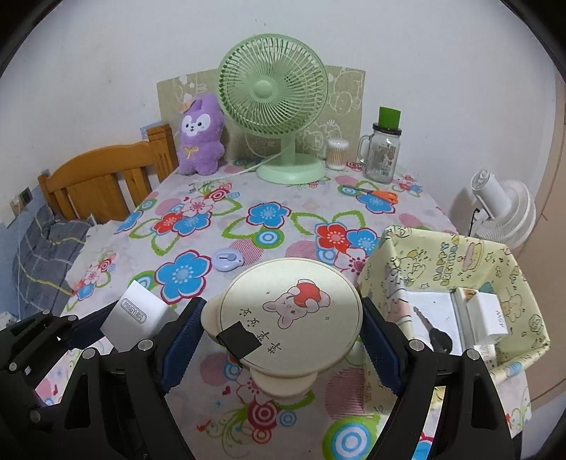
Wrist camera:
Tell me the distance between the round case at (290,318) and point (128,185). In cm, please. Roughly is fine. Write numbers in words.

eighty-two centimetres

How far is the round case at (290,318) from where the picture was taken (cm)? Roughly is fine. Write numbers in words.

ten centimetres

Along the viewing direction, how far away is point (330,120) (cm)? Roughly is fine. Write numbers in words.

fifty-two centimetres

